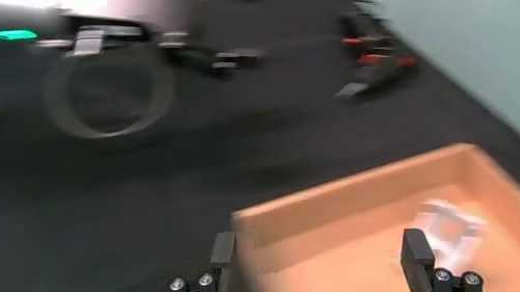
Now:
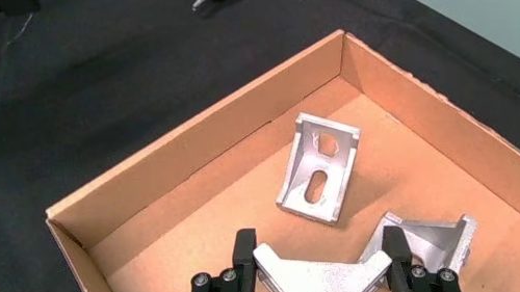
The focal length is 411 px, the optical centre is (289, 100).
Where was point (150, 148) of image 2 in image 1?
[315, 190]
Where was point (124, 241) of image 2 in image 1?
[275, 255]
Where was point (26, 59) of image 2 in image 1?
[213, 101]
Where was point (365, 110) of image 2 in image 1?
[474, 214]
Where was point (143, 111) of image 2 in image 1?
[295, 163]
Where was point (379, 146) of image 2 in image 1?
[483, 246]
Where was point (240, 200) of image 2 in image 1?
[365, 253]
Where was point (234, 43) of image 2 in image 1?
[370, 131]
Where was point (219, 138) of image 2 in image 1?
[358, 200]
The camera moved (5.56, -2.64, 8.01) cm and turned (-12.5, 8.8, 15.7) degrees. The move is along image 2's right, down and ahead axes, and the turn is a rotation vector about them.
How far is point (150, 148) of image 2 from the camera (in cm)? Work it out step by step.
Same point in image 1: (315, 190)
Lens distortion: small
Without the rotation = (315, 190) rotated by (12.5, -8.8, -15.7) degrees = (263, 98)
Shift in x = 263 - 150 = 113 px
Pixels from centre = 263 - 289 = -26 px
Depth = (focal length * move right - pixels from centre * move ahead) / shift = (411 * 5.56 - (-26) * 8.01) / 113 = (2285.16 - (-208.26)) / 113 = 2493.42 / 113 = 22.1 cm
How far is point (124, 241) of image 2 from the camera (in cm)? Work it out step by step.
Same point in image 1: (275, 255)
Lens distortion: small
Without the rotation = (275, 255) rotated by (12.5, -8.8, -15.7) degrees = (243, 167)
Shift in x = 243 - 124 = 119 px
Pixels from centre = 243 - 289 = -46 px
Depth = (focal length * move right - pixels from centre * move ahead) / shift = (411 * 5.56 - (-46) * 8.01) / 119 = (2285.16 - (-368.46)) / 119 = 2653.62 / 119 = 22.3 cm
